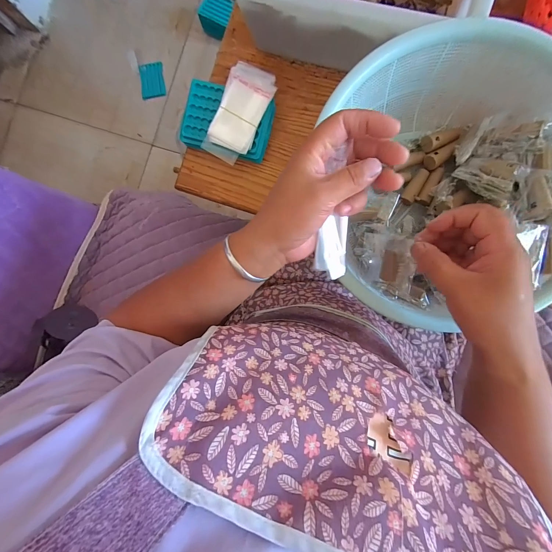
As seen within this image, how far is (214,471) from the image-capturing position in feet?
0.481

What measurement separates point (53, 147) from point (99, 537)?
1.313 m

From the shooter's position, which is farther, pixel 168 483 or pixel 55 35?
pixel 55 35

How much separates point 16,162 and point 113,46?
55.5 centimetres

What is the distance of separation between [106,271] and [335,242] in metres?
0.495

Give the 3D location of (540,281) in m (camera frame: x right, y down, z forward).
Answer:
(0.296, 0.006, 0.305)

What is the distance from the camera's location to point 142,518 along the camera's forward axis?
0.125 m

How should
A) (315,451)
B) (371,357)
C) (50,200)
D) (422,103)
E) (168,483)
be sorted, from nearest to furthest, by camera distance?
(168,483) < (315,451) < (371,357) < (422,103) < (50,200)

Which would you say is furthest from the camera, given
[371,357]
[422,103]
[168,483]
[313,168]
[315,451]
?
[422,103]

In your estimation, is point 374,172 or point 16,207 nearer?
point 374,172

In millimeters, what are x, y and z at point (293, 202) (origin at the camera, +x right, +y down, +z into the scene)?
(13, -58, 214)

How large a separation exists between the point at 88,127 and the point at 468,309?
131.6 centimetres

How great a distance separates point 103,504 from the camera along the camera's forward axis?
12.5cm

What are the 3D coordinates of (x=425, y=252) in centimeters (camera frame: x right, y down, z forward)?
(13.7, -2.2, 24.9)

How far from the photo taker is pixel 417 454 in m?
0.177

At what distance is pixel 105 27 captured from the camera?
1.002 metres

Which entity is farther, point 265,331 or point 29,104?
point 29,104

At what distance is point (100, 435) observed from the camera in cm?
15.3

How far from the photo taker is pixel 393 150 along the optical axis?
21.8cm

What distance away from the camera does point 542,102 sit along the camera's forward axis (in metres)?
0.315

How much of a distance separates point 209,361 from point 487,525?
0.629 feet

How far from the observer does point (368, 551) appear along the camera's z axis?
13.0cm

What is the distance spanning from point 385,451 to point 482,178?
0.343m
